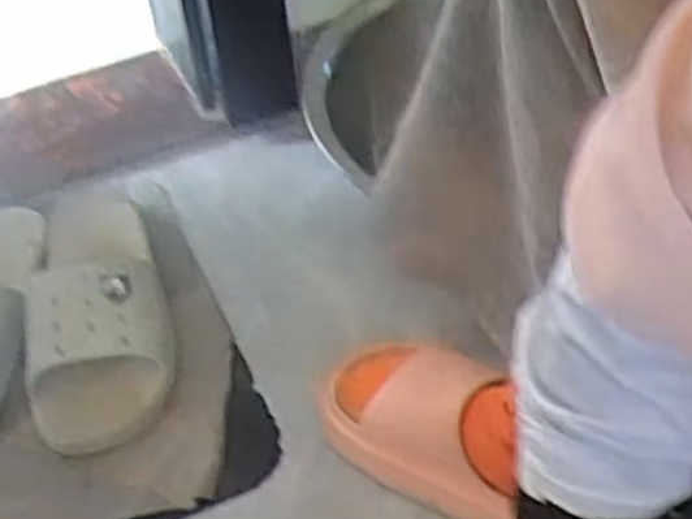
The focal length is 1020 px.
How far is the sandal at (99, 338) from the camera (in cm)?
82.0
